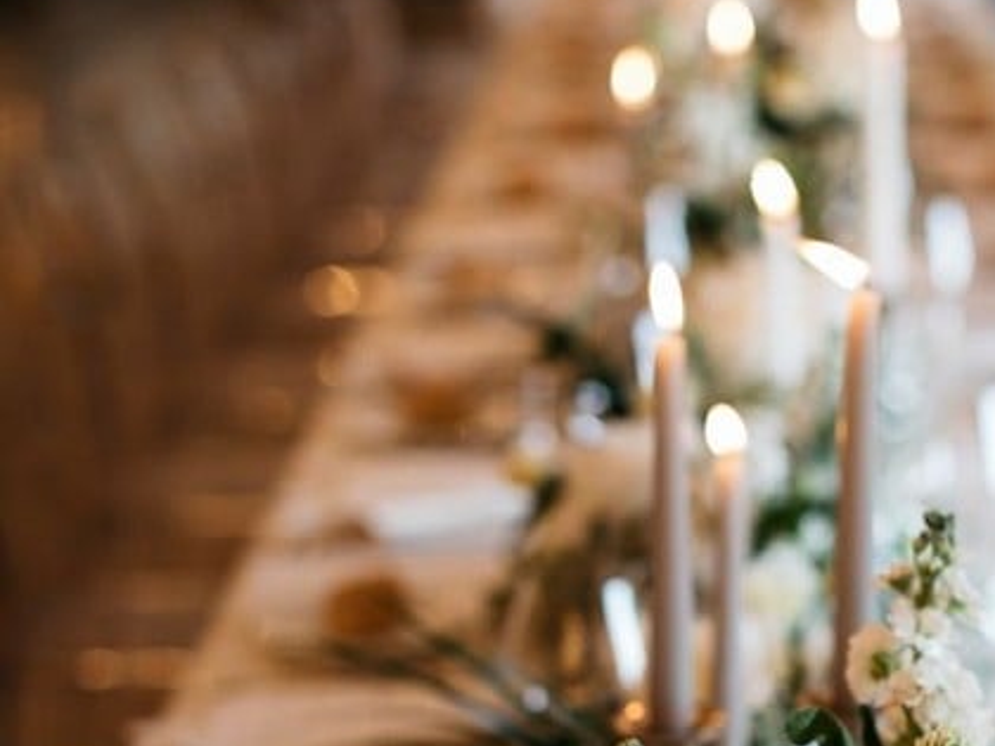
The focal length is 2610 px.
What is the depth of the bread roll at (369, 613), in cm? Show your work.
Endpoints: (321, 612), (416, 612)
Physical size ≈ 9.8 cm
Apparent size = 416 - 321 = 95 px
Depth = focal length · physical size / apparent size = 2610 · 9.8 / 95 = 269.2 cm
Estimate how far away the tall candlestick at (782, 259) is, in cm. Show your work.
Endpoints: (771, 158), (790, 388)
Physical size ≈ 23.0 cm
Apparent size = √((790 - 771)² + (388 - 158)²) = 231 px
Depth = focal length · physical size / apparent size = 2610 · 23.0 / 231 = 259.9 cm
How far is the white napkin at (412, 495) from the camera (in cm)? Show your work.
Endpoints: (272, 510), (526, 510)
Physical size ≈ 30.6 cm
Apparent size = 526 - 272 = 254 px
Depth = focal length · physical size / apparent size = 2610 · 30.6 / 254 = 314.4 cm
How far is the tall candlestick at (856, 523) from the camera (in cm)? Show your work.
Endpoints: (861, 286), (848, 706)
Physical size ≈ 24.7 cm
Apparent size = √((861 - 848)² + (706 - 286)²) = 420 px
Depth = focal length · physical size / apparent size = 2610 · 24.7 / 420 = 153.5 cm
